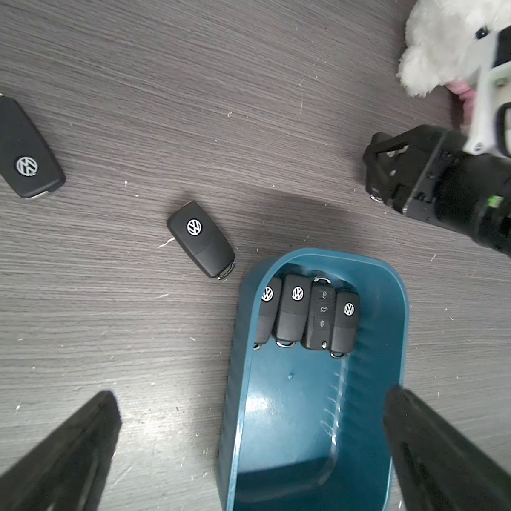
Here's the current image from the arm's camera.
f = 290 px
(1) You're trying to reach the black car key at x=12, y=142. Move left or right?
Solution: left
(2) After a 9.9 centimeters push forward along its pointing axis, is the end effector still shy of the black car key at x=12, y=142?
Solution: Yes.
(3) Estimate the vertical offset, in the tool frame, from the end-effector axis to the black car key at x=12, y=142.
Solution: Up by 5.9 centimeters.
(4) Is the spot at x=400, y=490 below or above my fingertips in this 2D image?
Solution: Below.
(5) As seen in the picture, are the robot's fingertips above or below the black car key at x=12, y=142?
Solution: Below.
